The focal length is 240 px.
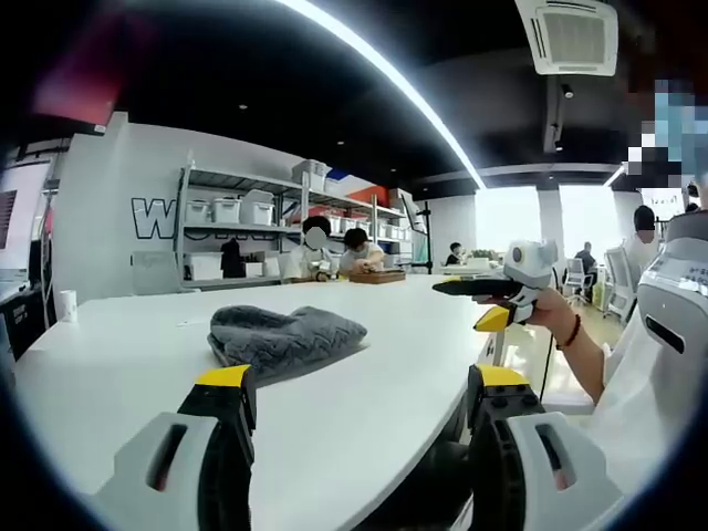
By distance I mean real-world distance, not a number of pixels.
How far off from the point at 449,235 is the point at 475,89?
3.949m

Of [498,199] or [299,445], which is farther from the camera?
[498,199]

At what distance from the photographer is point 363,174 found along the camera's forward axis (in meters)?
4.561

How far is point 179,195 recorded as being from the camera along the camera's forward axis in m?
2.050

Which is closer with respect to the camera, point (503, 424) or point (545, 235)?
point (503, 424)

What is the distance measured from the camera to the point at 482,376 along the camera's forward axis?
96 millimetres

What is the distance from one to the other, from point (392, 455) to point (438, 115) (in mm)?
2998

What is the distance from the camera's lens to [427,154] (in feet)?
12.940

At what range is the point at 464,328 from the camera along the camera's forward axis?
1.618ft

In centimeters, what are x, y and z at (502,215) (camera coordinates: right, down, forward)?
(353.0, -122.6, 484.5)

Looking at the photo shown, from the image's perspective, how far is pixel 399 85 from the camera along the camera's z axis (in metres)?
1.721

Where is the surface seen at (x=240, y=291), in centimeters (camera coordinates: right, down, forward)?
(-60.4, 13.4, 109.2)

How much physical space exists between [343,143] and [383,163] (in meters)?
1.098

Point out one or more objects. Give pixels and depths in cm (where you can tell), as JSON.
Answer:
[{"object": "white table", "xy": [123, 366]}, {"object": "grey towel", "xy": [287, 336], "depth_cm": 31.2}]

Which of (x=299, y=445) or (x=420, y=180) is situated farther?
(x=420, y=180)

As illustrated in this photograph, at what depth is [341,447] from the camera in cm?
15.9

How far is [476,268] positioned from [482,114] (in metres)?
2.324

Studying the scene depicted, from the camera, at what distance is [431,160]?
13.975 feet
